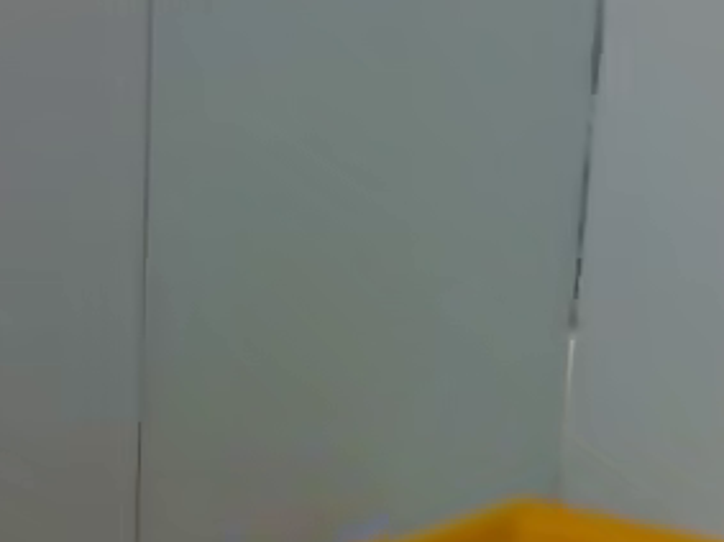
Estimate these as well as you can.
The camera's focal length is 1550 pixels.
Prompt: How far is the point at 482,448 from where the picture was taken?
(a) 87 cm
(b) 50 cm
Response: a

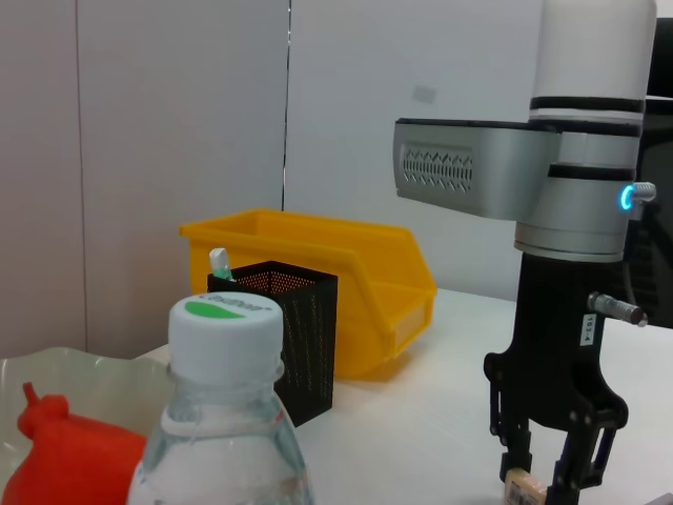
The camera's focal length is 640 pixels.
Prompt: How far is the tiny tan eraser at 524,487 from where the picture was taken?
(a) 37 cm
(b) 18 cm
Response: a

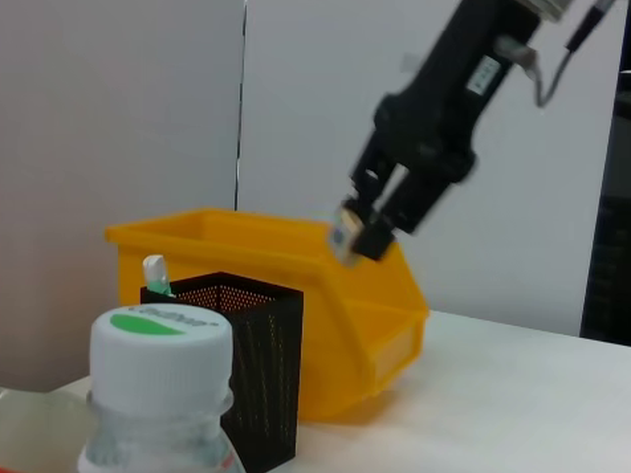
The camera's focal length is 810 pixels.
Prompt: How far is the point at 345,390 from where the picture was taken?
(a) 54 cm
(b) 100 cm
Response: a

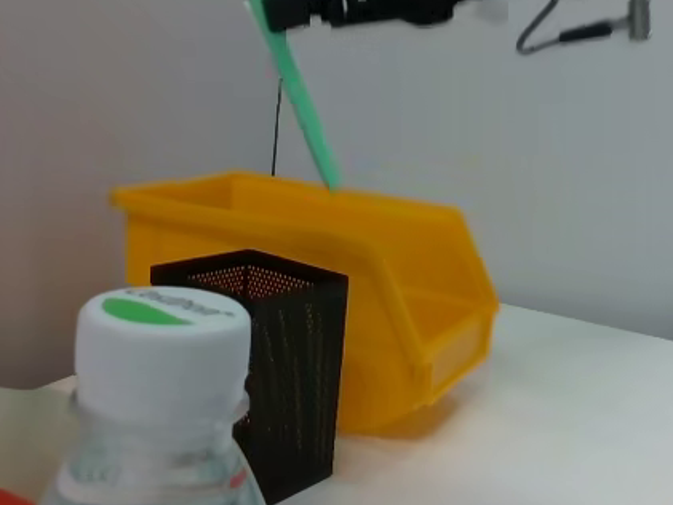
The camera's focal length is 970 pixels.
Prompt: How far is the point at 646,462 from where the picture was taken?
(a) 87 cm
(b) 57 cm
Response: b

